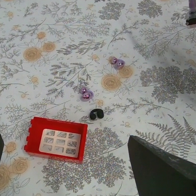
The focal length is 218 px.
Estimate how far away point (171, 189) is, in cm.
8.6
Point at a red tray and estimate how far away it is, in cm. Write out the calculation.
Pixel: (35, 136)
Endpoints: (28, 135), (85, 144)
Span in the image = √((85 − 28)² + (144 − 135)²) = 58 px
Real span ≈ 10.0 cm
Depth = focal length × real span / span in the image = 218 × 10.0 / 58 = 37.6 cm
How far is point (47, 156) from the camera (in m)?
0.374
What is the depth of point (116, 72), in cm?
45.0
